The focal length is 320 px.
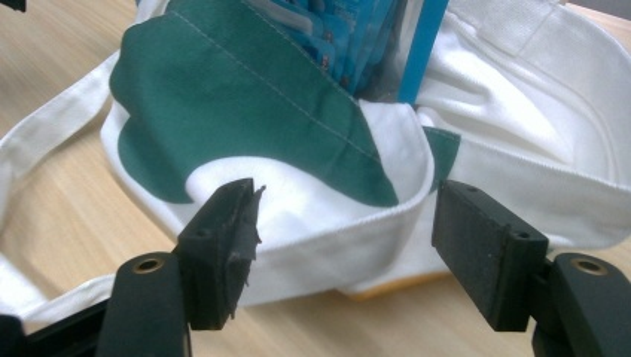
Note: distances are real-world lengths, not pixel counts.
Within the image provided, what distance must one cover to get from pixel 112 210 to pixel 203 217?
0.497 feet

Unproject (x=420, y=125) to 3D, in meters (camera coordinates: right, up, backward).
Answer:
(0.050, 0.025, -0.152)

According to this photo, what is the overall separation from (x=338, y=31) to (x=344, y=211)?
0.090 metres

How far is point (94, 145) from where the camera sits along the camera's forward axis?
0.738ft

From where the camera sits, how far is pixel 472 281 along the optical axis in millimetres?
79

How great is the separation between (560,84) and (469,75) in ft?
0.135

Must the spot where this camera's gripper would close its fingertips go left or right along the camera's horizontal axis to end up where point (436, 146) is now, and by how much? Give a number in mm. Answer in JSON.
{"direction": "right", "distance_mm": 47}

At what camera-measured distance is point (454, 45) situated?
6.50 inches

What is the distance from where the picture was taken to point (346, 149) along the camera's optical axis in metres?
0.165

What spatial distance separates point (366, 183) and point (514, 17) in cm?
10.6

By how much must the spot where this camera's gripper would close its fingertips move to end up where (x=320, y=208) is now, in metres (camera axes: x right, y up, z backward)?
(-0.006, -0.008, -0.042)

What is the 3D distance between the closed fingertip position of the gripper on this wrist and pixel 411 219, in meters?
0.031

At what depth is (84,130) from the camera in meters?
0.233

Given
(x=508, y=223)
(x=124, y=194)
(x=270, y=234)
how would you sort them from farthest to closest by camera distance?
(x=124, y=194)
(x=270, y=234)
(x=508, y=223)

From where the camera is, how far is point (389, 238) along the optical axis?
4.73 inches

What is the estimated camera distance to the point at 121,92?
0.180 metres

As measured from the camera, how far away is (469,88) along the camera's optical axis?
162 millimetres

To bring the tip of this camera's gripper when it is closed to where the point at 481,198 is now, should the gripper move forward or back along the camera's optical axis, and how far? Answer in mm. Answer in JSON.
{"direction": "back", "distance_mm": 31}

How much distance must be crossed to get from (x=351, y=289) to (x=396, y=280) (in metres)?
0.018

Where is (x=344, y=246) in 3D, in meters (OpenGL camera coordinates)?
(0.011, -0.025, -0.119)

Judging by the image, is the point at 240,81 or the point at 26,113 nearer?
the point at 240,81

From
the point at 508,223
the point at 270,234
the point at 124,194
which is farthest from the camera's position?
the point at 124,194

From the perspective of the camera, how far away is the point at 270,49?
0.551 ft

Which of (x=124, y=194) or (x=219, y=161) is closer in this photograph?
(x=219, y=161)

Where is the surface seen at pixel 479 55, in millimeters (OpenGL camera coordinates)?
(84, 62, -164)

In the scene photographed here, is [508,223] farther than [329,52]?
No

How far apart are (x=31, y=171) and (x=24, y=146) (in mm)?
18
